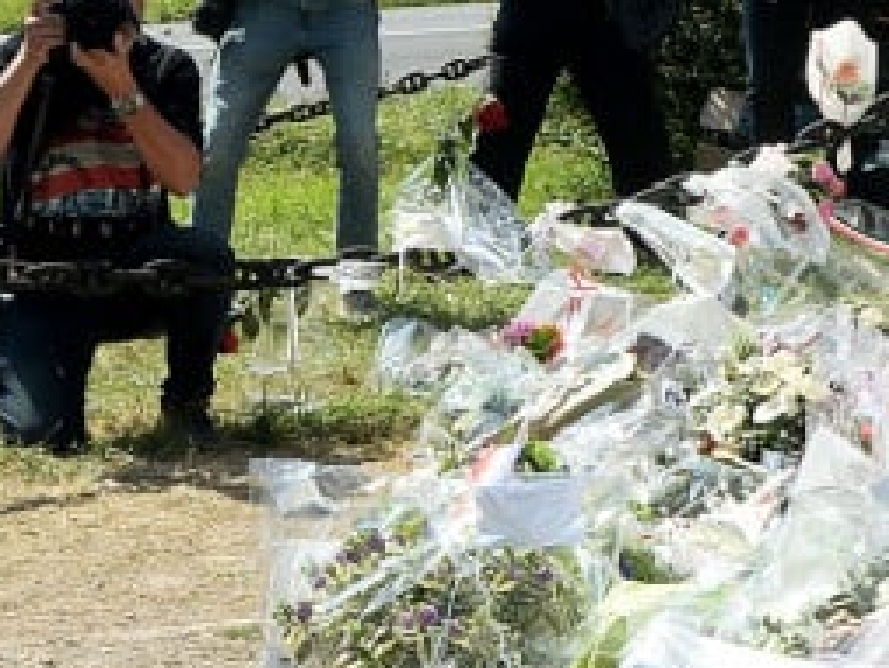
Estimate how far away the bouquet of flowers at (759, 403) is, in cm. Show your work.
Edges: (689, 397), (831, 397)
True size ≈ 22.6 cm
Size in the image = 831 - 689 = 142 px
Focal length ≈ 3330 px
Depth = focal length * true size / size in the image = 3330 * 22.6 / 142 = 530.0 cm
